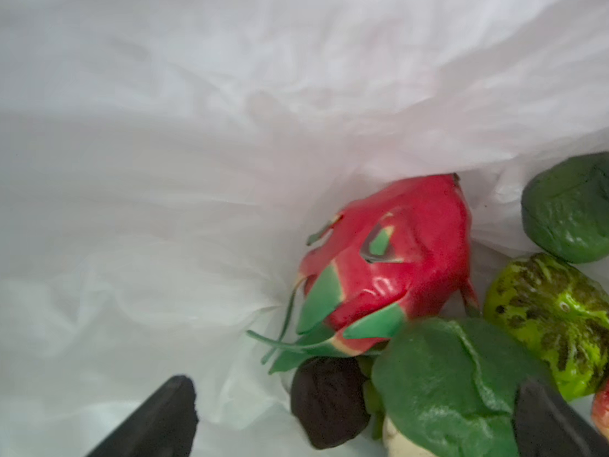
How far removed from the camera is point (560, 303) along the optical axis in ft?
0.634

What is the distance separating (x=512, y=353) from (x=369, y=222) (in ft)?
0.312

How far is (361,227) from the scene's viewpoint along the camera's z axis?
0.216 metres

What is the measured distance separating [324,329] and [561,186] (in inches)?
6.61

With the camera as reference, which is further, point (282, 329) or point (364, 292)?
point (282, 329)

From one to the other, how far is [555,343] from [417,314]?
0.073 meters

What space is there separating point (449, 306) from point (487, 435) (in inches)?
3.23

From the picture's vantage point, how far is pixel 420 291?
20.5 centimetres

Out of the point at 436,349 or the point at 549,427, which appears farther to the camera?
the point at 436,349

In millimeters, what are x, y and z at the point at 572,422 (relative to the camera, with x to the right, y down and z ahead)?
(55, 37, 72)

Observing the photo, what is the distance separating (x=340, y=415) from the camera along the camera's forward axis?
9.98 inches

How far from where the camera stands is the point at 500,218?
255mm

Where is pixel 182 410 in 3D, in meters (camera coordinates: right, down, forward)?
(-0.028, 0.040, 0.099)

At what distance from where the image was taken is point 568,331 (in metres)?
0.186

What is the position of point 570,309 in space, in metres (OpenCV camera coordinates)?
(0.148, 0.043, 0.191)

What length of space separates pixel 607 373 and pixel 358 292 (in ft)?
0.456

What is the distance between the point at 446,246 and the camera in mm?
204

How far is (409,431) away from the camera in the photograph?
0.589 ft

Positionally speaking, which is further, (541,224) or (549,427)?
(541,224)

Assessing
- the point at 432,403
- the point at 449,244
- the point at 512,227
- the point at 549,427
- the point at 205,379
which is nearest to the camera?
the point at 549,427

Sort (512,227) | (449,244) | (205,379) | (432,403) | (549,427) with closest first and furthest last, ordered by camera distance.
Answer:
(549,427) → (432,403) → (449,244) → (512,227) → (205,379)

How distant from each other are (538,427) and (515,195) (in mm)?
212

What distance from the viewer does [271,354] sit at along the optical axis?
11.06 inches
